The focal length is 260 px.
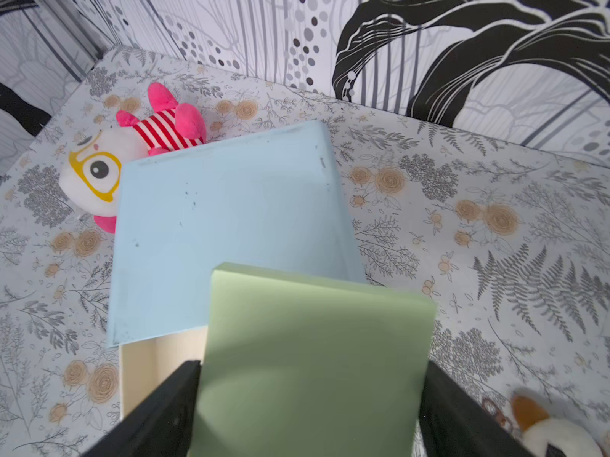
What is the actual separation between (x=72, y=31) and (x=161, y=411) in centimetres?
73.6

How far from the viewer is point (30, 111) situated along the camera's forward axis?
494 mm

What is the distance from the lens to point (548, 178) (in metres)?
0.341

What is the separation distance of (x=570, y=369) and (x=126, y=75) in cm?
77.2

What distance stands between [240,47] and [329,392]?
18.96 inches

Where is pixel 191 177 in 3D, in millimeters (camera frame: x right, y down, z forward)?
(-85, -36, 194)

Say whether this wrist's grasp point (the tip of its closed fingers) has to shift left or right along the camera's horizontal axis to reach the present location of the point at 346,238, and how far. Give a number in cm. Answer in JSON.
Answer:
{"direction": "right", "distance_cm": 2.6}

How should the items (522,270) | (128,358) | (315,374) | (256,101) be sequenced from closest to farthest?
1. (315,374)
2. (128,358)
3. (522,270)
4. (256,101)

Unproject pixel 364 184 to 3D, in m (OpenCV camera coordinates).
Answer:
(0.085, -0.058, 0.365)

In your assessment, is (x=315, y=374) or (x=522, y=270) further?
(x=522, y=270)

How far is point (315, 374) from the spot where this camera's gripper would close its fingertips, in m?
0.015

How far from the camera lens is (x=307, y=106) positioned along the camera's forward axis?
16.57 inches

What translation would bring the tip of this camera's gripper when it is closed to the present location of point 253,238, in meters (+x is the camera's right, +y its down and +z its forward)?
(-0.036, -0.044, 0.079)

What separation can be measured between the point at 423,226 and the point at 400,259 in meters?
0.055

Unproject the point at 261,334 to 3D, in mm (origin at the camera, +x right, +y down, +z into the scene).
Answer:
(-14, 32, 83)

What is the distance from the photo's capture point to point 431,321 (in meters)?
0.082

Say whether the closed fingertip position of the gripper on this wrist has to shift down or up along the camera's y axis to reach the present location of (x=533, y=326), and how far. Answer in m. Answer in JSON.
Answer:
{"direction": "down", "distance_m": 0.053}

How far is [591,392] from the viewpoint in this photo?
26.0 cm

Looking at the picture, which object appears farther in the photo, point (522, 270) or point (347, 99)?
point (347, 99)

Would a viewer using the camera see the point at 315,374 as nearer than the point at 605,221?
Yes

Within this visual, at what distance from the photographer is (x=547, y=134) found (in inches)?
13.63

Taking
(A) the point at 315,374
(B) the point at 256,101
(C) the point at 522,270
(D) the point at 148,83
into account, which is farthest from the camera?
(D) the point at 148,83

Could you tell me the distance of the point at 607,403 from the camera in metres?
0.256

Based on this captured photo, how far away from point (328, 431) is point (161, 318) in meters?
0.127

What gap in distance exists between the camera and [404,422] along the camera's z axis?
3.22 inches

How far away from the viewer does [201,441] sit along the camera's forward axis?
0.270ft

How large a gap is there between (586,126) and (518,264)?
18.8 cm
